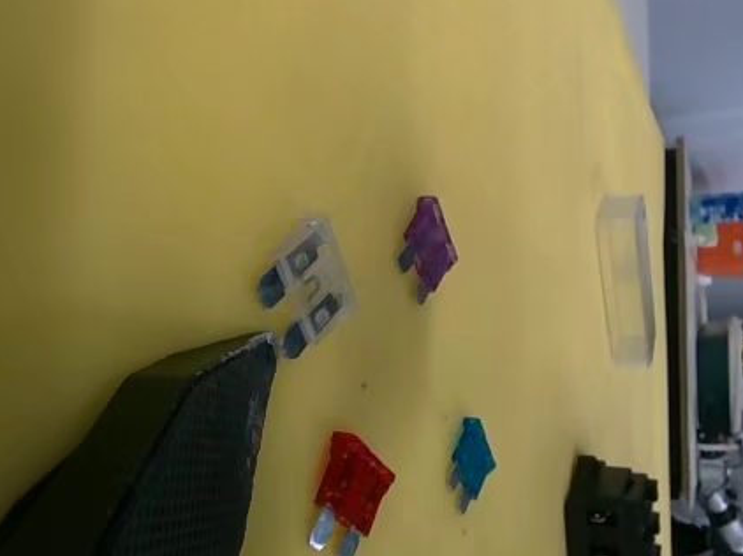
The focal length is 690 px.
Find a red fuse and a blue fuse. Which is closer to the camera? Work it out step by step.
Red fuse: pixel (358, 479), depth ≈ 12.4 cm
Blue fuse: pixel (474, 461), depth ≈ 18.0 cm
Depths: 12.4 < 18.0
Answer: red fuse
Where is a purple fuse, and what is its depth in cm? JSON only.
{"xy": [428, 245], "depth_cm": 15.6}
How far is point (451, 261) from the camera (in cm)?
16.5
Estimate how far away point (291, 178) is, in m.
0.116
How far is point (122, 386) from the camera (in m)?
0.077
